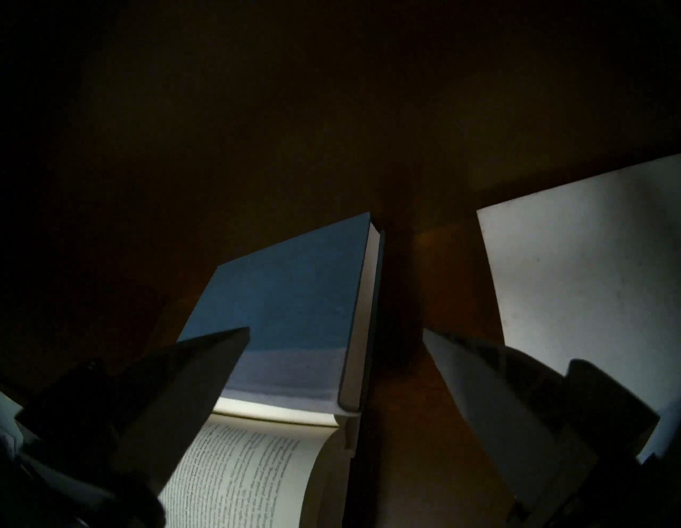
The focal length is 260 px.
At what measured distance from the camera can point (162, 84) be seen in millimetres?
155

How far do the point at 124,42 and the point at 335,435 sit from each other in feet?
0.990

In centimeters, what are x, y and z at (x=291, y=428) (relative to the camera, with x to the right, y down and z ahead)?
(-3.2, 12.0, 17.5)

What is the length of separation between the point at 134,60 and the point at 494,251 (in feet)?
0.932

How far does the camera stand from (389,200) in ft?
0.717

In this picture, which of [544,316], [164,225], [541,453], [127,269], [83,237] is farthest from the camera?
[127,269]

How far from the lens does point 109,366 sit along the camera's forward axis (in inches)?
16.35

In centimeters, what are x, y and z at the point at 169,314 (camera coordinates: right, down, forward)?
(-33.9, 10.7, 49.5)

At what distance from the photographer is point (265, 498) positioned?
13.4 cm

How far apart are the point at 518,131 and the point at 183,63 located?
22.4cm

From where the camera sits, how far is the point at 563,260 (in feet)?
0.456

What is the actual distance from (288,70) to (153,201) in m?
0.213

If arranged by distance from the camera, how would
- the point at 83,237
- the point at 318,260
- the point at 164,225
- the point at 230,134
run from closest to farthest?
the point at 230,134 < the point at 318,260 < the point at 164,225 < the point at 83,237

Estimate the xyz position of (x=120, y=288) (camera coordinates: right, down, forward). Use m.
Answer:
(-0.438, 0.053, 0.470)

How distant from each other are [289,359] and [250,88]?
0.589ft

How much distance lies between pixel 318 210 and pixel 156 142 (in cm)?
15.2

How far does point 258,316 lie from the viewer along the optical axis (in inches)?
8.75

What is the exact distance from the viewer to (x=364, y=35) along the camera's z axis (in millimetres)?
123

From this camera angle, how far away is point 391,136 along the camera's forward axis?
17.1 cm

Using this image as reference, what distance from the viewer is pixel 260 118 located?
173mm

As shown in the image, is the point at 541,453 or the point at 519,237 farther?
the point at 519,237

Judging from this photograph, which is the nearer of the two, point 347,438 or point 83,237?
point 347,438
